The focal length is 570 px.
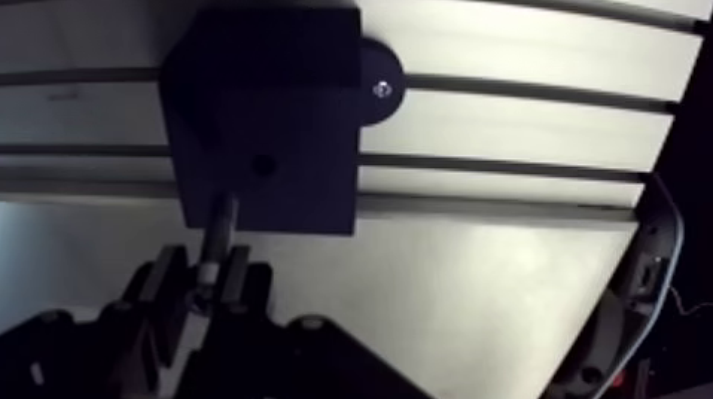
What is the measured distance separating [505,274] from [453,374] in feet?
0.411

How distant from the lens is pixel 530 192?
0.322 metres

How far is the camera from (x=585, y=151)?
0.985ft

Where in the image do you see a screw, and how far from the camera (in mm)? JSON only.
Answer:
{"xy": [378, 85], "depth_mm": 263}

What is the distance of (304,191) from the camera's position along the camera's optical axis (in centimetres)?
23.0

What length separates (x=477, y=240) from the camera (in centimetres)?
33.6

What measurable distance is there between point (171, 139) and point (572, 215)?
23.3cm

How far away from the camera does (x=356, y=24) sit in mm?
236

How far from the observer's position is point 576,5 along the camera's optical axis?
24.9 centimetres

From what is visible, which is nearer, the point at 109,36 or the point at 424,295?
the point at 109,36

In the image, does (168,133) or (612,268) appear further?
(612,268)

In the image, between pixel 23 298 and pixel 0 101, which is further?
pixel 23 298

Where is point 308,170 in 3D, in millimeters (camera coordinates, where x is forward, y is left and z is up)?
(223, 19, 11)

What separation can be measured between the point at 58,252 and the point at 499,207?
0.289 meters

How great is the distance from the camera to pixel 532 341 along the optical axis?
1.336 ft

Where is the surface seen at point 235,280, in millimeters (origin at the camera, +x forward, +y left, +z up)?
(150, 32, -22)

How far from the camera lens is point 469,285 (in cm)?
36.3

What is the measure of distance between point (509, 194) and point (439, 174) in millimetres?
45
